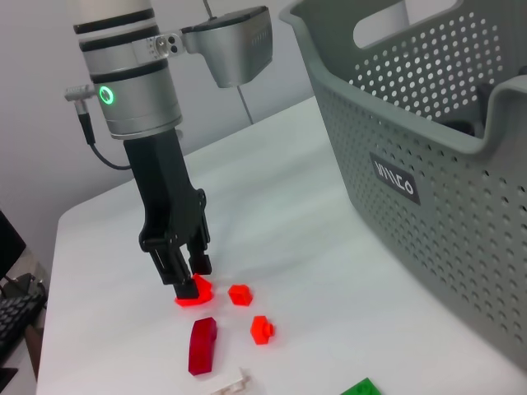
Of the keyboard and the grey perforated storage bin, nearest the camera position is the grey perforated storage bin.
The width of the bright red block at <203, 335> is 20 millimeters.
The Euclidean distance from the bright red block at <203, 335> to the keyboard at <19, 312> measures 654 millimeters.
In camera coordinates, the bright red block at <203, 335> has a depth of 391 millimeters.
